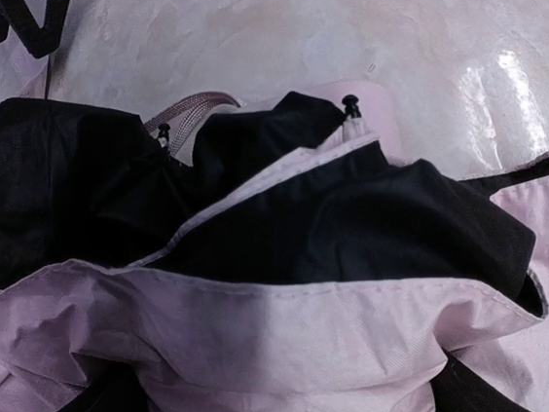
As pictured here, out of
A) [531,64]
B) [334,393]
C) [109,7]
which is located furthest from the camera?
[109,7]

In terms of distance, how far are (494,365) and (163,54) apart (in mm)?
181

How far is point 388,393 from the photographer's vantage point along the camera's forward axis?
6.5 cm

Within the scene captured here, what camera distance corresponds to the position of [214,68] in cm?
13.2

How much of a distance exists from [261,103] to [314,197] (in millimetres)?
63

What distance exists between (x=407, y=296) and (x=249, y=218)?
3.7 cm

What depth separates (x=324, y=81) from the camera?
0.12 meters

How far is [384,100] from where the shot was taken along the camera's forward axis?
111 mm

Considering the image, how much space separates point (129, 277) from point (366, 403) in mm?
59

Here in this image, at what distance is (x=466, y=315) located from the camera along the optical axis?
67mm

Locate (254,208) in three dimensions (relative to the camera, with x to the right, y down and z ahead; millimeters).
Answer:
(-4, 1, 75)

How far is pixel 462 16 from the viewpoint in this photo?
106 millimetres

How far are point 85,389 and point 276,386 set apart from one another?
57 millimetres

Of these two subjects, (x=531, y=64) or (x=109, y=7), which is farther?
(x=109, y=7)

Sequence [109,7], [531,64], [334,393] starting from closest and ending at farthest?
[334,393] → [531,64] → [109,7]

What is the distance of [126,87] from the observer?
145mm

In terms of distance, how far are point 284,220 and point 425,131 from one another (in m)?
0.07

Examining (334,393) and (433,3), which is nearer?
(334,393)

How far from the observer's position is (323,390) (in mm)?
63

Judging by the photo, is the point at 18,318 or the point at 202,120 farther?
the point at 202,120

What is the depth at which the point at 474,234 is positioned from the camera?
0.219 ft

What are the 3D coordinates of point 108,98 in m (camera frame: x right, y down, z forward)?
(-0.080, -0.052, 0.148)

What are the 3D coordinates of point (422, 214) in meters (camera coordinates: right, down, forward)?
(0.031, 0.002, 0.068)
